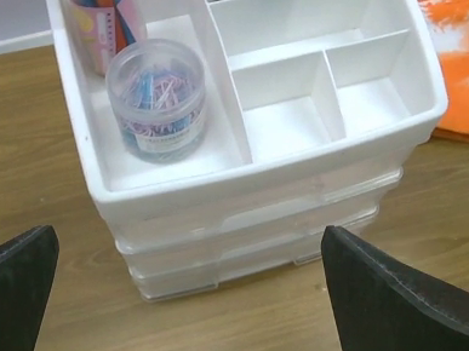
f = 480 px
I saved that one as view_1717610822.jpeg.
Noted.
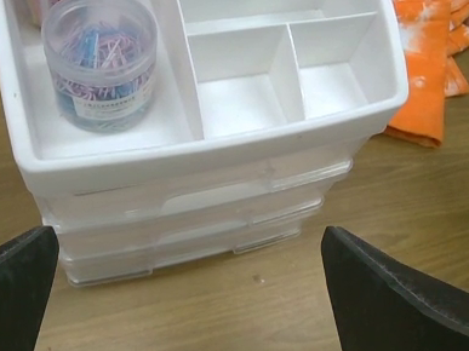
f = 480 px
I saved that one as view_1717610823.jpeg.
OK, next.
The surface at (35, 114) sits 26.7 centimeters from the camera.
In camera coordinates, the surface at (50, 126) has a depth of 26.7 centimeters.
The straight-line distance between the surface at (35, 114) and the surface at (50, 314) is 22.2 centimeters.
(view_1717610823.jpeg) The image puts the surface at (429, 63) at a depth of 60.3 centimeters.
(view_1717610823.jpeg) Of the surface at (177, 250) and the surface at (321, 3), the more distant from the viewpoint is the surface at (177, 250).
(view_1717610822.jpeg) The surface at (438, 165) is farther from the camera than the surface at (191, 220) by 22.7 centimeters.
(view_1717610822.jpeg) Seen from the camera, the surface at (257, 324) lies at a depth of 46.4 centimeters.
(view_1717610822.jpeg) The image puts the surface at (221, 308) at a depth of 47.0 centimeters.
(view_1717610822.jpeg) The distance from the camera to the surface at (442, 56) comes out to 60.1 centimeters.
